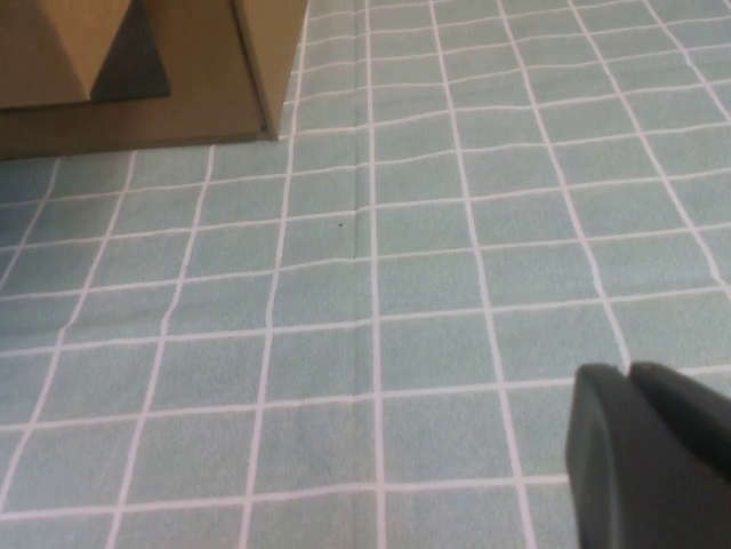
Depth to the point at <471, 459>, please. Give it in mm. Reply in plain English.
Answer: Maybe 241 mm.
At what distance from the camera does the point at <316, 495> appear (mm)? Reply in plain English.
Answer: Approximately 238 mm.
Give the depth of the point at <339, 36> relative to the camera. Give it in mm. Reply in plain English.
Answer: Depth: 484 mm.
